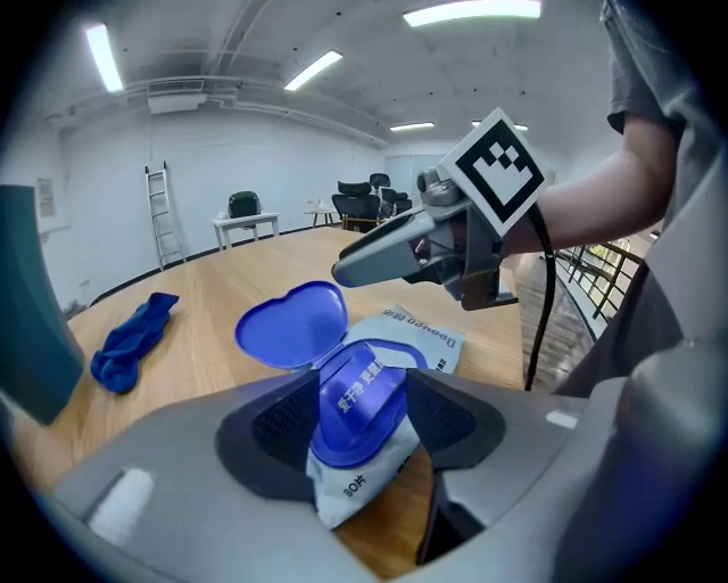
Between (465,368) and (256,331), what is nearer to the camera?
(256,331)

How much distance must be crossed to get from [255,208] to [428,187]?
6.195 feet

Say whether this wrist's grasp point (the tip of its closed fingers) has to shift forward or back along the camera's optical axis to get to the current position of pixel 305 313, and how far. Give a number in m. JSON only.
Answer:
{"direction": "forward", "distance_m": 0.047}

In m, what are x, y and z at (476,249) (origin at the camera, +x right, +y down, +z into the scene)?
(0.075, -0.024, 0.099)

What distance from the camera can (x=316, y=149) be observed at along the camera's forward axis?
137.30 inches

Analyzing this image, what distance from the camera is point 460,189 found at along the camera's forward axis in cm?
10.0

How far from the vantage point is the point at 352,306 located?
250 mm

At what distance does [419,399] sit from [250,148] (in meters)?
4.309

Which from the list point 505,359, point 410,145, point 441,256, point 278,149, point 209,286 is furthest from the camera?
point 410,145

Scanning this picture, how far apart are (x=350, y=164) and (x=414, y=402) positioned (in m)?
5.600

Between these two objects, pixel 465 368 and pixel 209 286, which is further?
pixel 209 286

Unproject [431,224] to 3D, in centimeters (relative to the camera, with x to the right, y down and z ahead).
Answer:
(4.5, -3.9, 10.2)

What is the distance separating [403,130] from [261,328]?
22.689 feet

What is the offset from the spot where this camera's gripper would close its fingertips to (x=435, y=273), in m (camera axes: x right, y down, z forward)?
(0.048, -0.063, 0.016)

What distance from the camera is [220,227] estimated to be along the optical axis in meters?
1.202

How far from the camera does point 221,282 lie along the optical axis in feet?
0.980

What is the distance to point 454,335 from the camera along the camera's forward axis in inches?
6.72

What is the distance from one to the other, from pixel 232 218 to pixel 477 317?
199.8 cm

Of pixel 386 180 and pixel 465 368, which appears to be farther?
pixel 386 180

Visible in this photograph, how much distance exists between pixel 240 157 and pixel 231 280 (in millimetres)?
3849

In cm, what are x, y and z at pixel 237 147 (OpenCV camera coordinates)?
(-240.0, -265.2, 227.1)

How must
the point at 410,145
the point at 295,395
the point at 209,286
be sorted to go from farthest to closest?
1. the point at 410,145
2. the point at 209,286
3. the point at 295,395

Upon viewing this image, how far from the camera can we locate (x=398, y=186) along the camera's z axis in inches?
206.30

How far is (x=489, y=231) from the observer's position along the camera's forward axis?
0.091 meters

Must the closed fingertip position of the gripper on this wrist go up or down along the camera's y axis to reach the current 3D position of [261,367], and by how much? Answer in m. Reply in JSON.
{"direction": "down", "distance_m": 0.030}

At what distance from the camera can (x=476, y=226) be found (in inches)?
3.60

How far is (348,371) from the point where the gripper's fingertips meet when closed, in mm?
28
